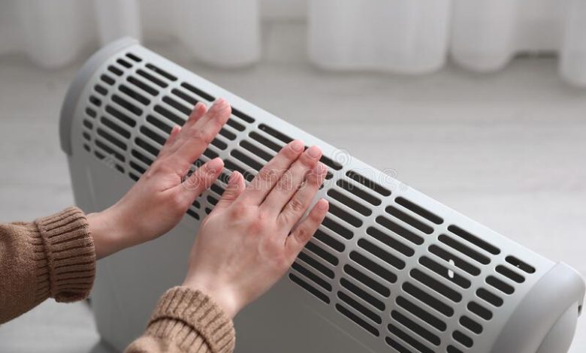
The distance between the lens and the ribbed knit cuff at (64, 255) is 113.0 centimeters.
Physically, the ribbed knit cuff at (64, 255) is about 8.3 centimeters in length.
